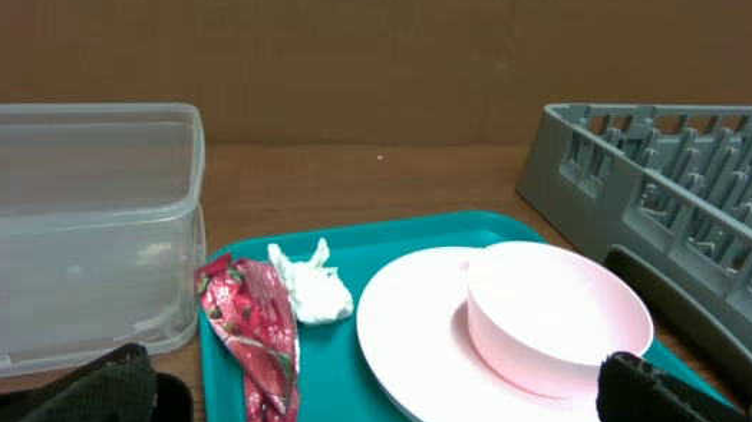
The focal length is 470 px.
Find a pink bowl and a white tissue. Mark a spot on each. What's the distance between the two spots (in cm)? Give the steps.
Pink bowl: pixel (557, 313), depth ~ 35.4 cm
White tissue: pixel (317, 292), depth ~ 32.3 cm
Difference across the image ~ 18.0 cm
Depth difference = 35.4 - 32.3 = 3.1 cm
Distance = sqrt(difference across the image**2 + depth difference**2) = sqrt(18.0**2 + 3.1**2) = 18.3 cm
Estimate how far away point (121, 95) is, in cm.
54.5
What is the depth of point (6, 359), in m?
0.275
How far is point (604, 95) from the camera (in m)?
0.679
